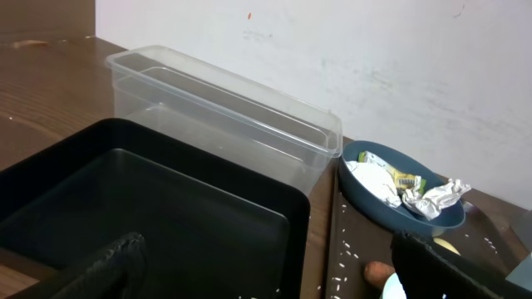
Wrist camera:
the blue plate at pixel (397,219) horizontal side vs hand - Right
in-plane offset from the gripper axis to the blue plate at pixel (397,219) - 177 millimetres to the right, then 175 millimetres down
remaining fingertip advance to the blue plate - 217 millimetres
